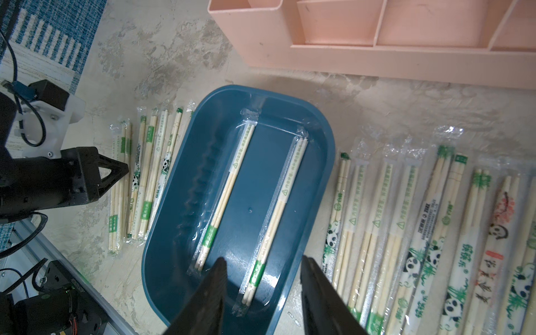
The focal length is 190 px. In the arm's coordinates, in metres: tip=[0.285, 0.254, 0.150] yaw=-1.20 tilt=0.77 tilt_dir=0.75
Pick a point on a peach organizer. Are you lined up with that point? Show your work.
Peach organizer: at (453, 41)
Spot straight below the gripper: (293, 250)
Error right in the picture ~ 0.144 m
Error up in the picture ~ 0.165 m
Picture right, in the arm's axes = (cos(yaw), sin(yaw)) = (cos(-1.20), sin(-1.20)) = (0.362, -0.932)
Picture up, in the arm's axes = (-sin(yaw), cos(yaw)) = (0.932, 0.362)
Move = error right * picture right + error up * picture up = 0.144 * (0.362, -0.932) + 0.165 * (0.932, 0.362) = (0.206, -0.074) m
Target = tip + move = (0.285, 0.254) + (0.206, -0.074) = (0.491, 0.180) m
Length of the move = sqrt(0.206**2 + (-0.074)**2) = 0.219 m
Lined up (within 0.02 m)? 0.219 >= 0.02, so no
